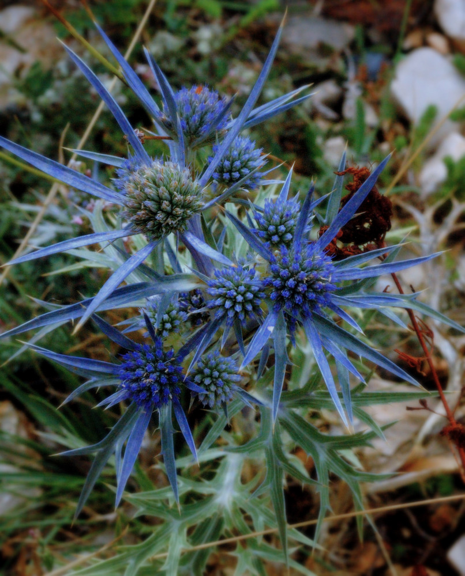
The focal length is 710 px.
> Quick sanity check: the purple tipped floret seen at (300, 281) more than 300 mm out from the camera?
nope
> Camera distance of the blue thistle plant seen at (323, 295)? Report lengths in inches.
5.9 in
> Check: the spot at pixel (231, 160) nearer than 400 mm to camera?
yep
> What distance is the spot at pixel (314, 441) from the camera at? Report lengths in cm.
19.2 cm
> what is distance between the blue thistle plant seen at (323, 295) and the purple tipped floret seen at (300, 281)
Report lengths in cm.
0.6 cm
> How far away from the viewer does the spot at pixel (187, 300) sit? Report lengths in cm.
17.5 cm
